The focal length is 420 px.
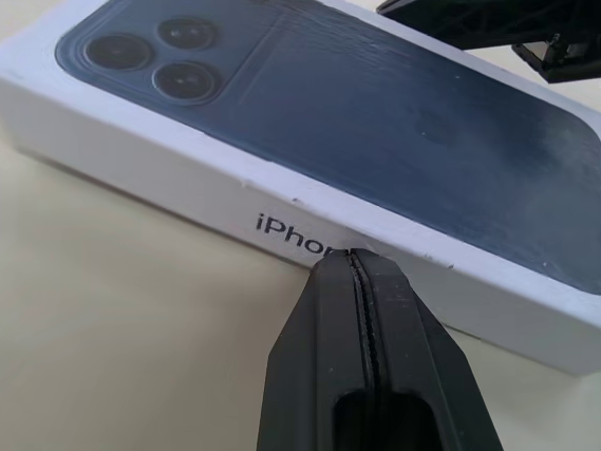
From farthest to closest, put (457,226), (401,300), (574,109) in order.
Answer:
(574,109) → (457,226) → (401,300)

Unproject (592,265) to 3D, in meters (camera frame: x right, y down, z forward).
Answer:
(0.073, 0.010, 0.101)

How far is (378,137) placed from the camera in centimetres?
10.8

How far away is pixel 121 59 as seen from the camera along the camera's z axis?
102 mm

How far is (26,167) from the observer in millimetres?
117

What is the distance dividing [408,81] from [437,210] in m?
0.048

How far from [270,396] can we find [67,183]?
0.091 metres

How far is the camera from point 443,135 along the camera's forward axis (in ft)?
0.378

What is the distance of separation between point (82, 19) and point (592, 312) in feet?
0.470

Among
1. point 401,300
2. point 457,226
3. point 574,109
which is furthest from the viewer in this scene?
point 574,109

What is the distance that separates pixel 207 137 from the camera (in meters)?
0.094

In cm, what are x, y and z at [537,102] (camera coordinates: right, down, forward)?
(8.1, -4.2, 13.9)

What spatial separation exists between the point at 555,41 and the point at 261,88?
0.120 meters

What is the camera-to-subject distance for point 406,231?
9.2 centimetres

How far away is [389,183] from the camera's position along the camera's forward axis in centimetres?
10.0

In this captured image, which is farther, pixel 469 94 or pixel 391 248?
pixel 469 94

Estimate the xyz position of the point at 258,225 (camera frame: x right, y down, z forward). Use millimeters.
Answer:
(-10, 0, 100)

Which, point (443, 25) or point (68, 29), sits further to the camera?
point (443, 25)

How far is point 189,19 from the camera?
0.116m

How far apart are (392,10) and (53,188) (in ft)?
0.427

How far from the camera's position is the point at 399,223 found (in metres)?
0.093

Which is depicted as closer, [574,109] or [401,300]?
[401,300]

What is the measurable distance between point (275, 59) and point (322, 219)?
0.053 m
